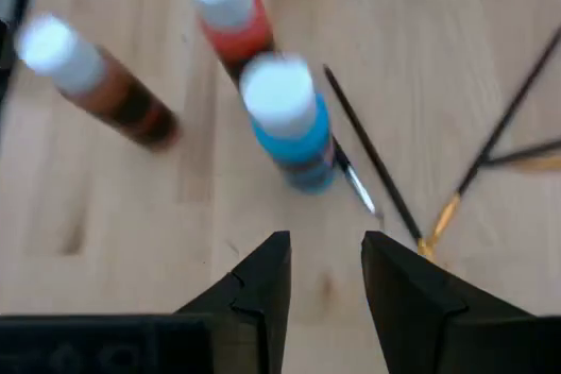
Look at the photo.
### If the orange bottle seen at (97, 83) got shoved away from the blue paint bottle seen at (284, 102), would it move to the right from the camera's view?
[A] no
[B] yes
A

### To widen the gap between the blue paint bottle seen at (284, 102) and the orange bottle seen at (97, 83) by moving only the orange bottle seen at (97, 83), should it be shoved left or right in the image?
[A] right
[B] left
B

